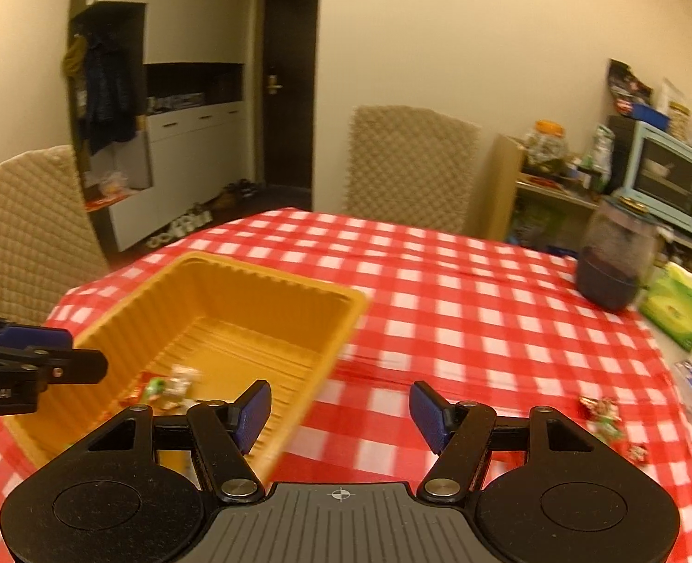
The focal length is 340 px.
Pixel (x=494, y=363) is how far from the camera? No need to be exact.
13 inches, roughly.
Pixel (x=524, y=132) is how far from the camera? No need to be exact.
44 inches, roughly.
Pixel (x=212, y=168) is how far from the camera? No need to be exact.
102 inches, roughly.
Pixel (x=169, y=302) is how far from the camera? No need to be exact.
13 inches, roughly.
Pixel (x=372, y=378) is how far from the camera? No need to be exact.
12 inches, roughly.
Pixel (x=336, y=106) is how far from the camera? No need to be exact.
50 inches, roughly.
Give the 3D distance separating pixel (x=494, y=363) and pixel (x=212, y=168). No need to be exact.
The distance is about 109 inches.
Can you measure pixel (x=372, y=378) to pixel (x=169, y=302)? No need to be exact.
It comes to 9 inches.
